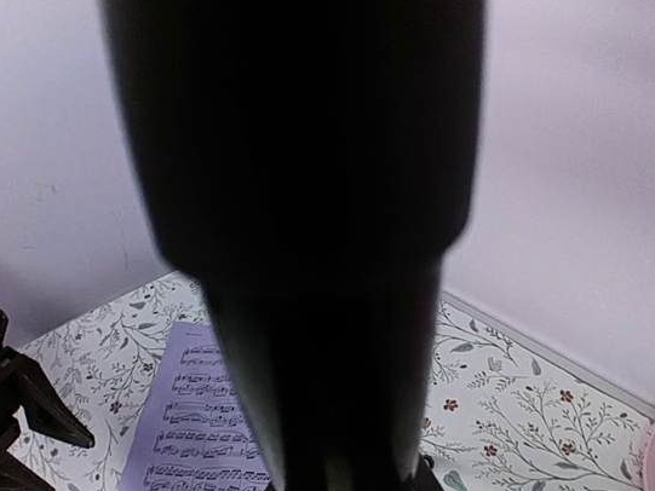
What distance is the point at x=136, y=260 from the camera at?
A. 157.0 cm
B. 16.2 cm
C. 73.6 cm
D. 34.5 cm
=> C. 73.6 cm
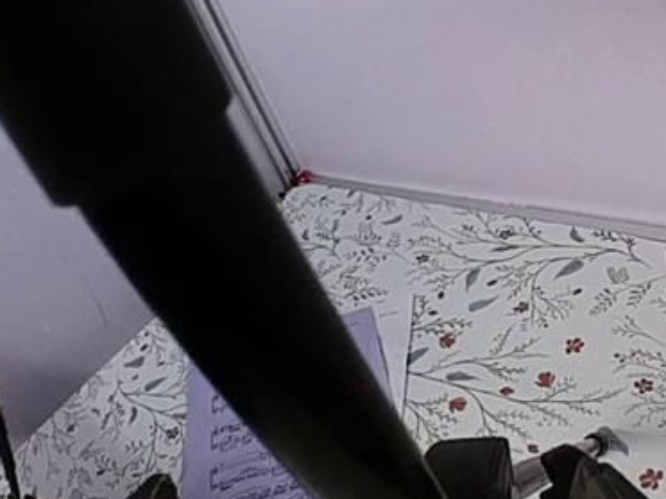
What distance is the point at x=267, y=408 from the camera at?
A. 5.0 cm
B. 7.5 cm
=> B. 7.5 cm
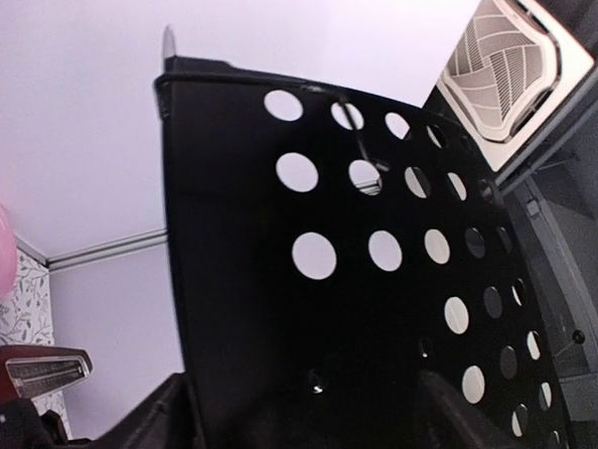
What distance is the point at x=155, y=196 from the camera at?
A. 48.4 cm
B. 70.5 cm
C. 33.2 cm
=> B. 70.5 cm
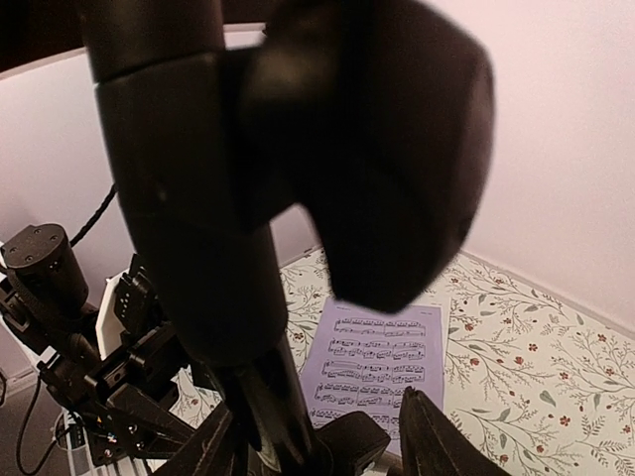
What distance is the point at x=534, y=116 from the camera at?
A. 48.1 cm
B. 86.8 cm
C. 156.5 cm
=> A. 48.1 cm
